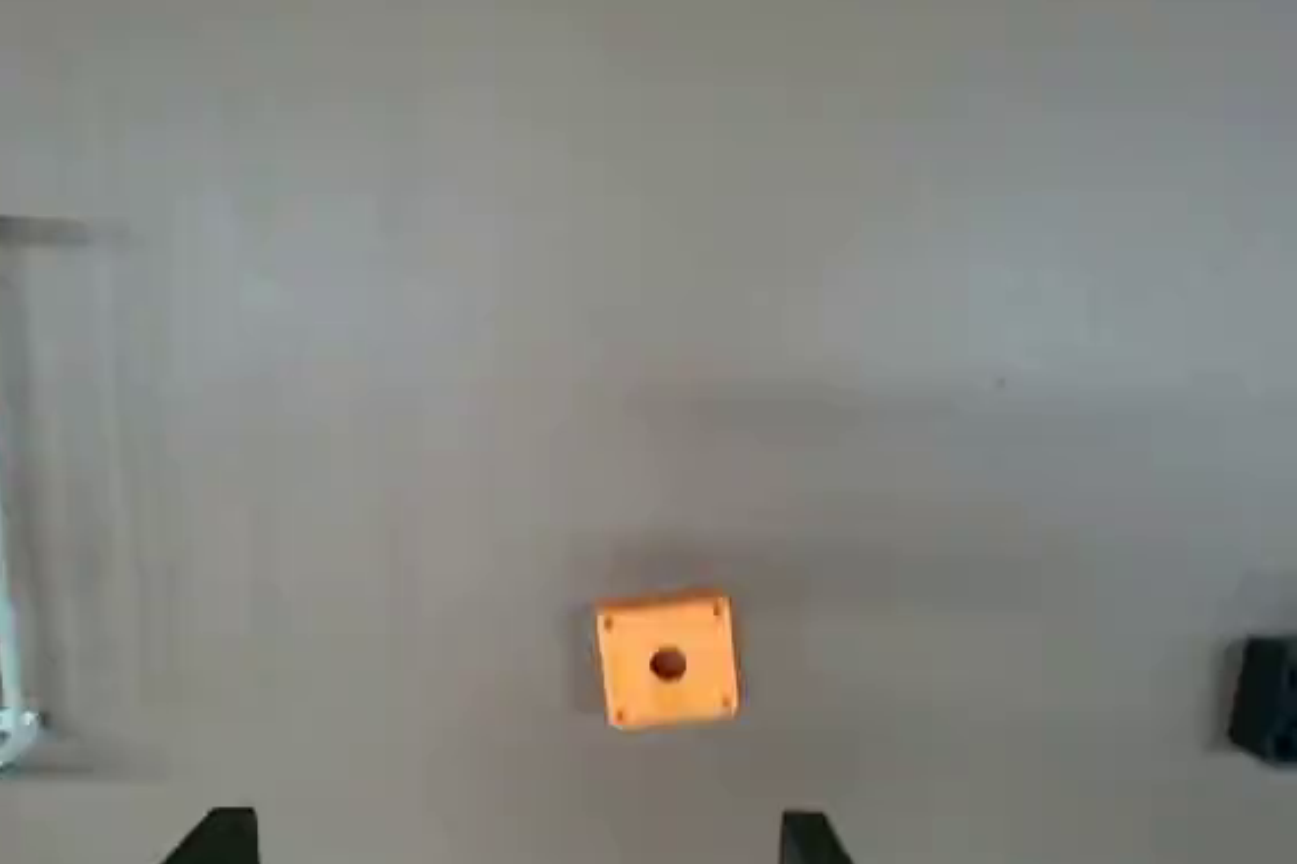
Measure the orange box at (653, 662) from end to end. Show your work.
True size: about 7.5 cm
Edges: (602, 668), (731, 653)
Size in the image = sqrt((731 - 602)^2 + (668 - 653)^2) = 130 px
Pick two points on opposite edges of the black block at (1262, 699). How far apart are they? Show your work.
True size: about 7.3 cm
Edges: (1262, 639), (1262, 757)
Size in the image = 757 - 639 = 118 px
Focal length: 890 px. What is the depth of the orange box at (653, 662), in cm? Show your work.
Depth = focal length * true size / size in the image = 890 * 7.5 / 130 = 51.3 cm
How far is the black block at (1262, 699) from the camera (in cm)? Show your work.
Depth = focal length * true size / size in the image = 890 * 7.3 / 118 = 55.1 cm
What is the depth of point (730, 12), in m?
0.480
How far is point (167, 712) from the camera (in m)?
0.552
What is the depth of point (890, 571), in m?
0.544
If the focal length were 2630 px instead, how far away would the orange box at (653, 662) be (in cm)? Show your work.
Depth = focal length * true size / size in the image = 2630 * 7.5 / 130 = 151.7 cm
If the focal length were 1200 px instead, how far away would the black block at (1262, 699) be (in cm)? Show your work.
Depth = focal length * true size / size in the image = 1200 * 7.3 / 118 = 74.2 cm
